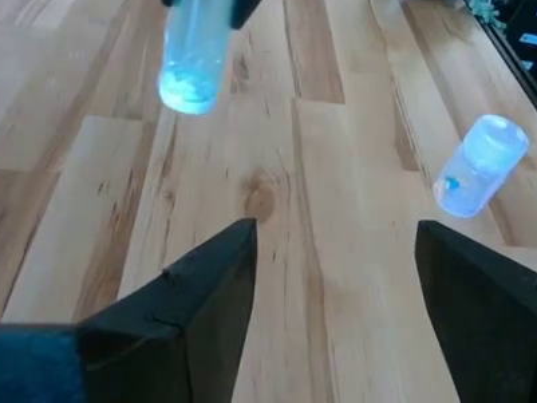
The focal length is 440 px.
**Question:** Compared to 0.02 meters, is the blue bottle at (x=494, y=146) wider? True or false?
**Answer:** True.

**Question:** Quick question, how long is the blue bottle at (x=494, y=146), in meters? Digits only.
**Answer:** 0.067

